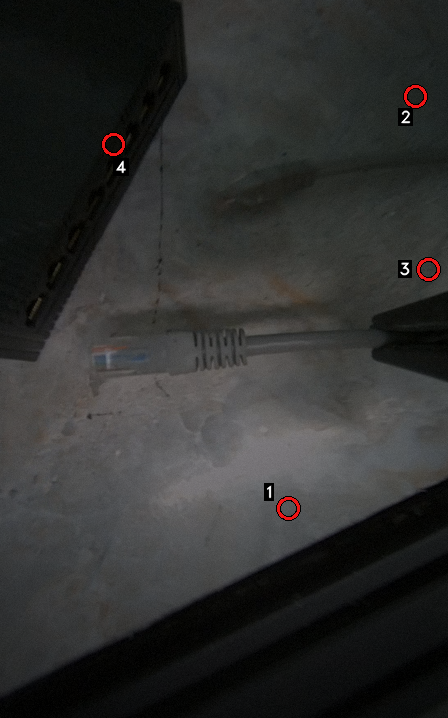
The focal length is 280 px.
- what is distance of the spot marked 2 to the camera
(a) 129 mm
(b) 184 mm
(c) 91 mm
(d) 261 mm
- (a)
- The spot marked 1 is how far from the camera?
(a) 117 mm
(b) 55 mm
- (a)
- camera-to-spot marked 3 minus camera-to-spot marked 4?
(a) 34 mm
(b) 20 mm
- (a)
